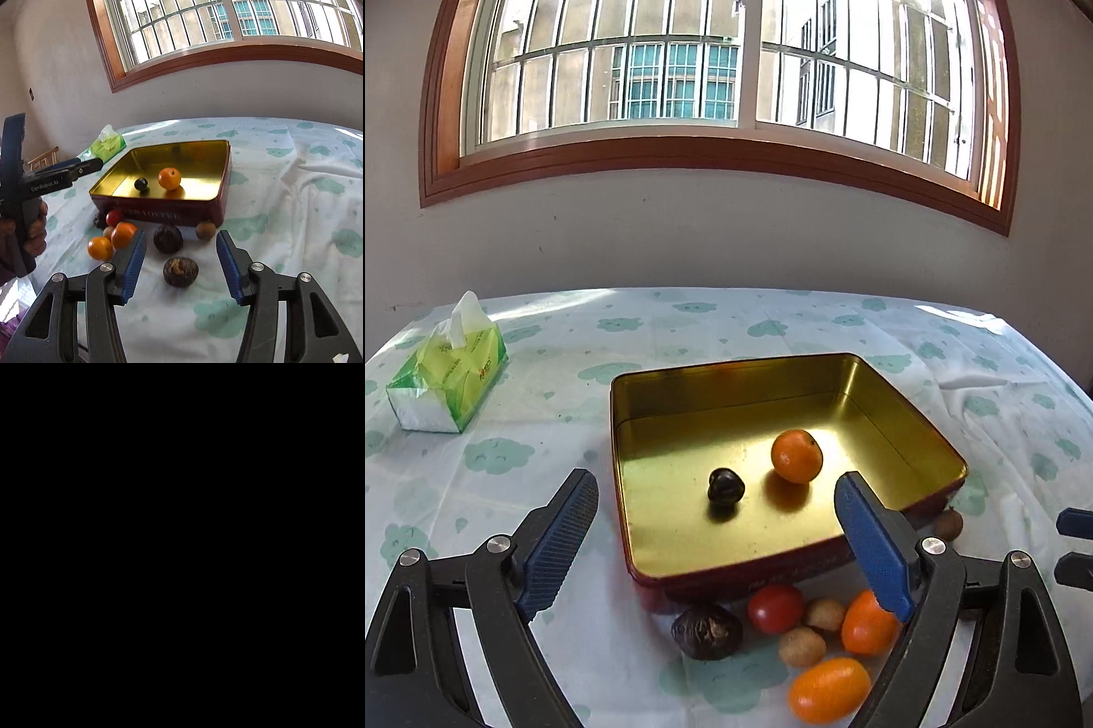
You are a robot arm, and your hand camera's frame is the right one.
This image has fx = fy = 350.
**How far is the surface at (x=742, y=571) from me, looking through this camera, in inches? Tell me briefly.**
The z-distance from the camera to the surface at (x=742, y=571) is 5.7 inches.

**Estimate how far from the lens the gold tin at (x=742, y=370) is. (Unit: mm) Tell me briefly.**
The range from the camera to the gold tin at (x=742, y=370) is 303 millimeters.

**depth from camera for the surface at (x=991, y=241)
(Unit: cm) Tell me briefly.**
The camera sees the surface at (x=991, y=241) at a depth of 71.7 centimeters.

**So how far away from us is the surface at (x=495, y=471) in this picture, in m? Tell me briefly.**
Along the camera's viewing axis, the surface at (x=495, y=471) is 0.220 meters out.

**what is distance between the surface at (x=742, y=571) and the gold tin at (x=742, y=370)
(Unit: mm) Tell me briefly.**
The straight-line distance between the surface at (x=742, y=571) and the gold tin at (x=742, y=370) is 185 millimeters.

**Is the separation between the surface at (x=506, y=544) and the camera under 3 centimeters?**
No.

